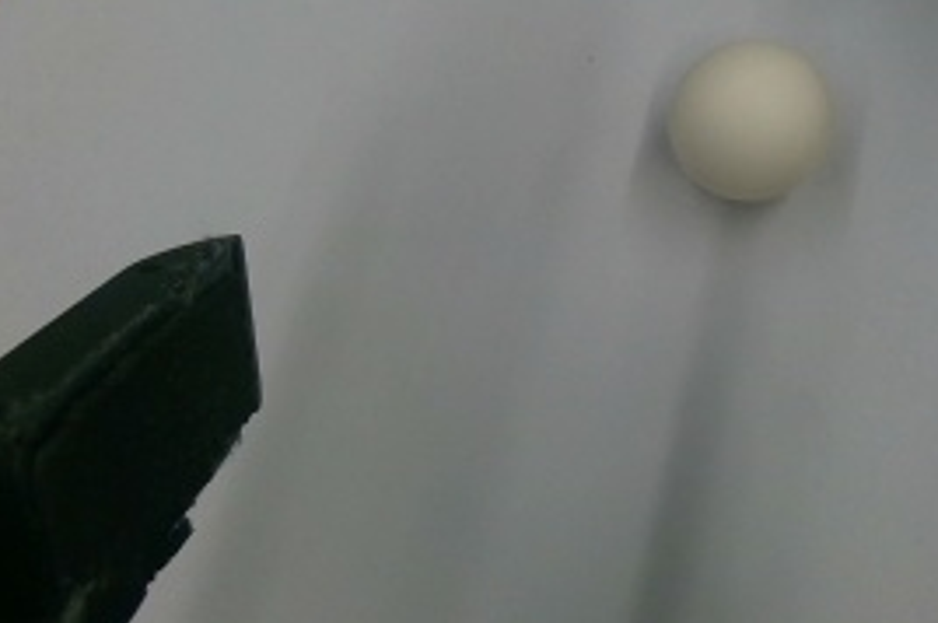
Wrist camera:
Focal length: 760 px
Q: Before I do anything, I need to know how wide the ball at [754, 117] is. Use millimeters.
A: 39 mm
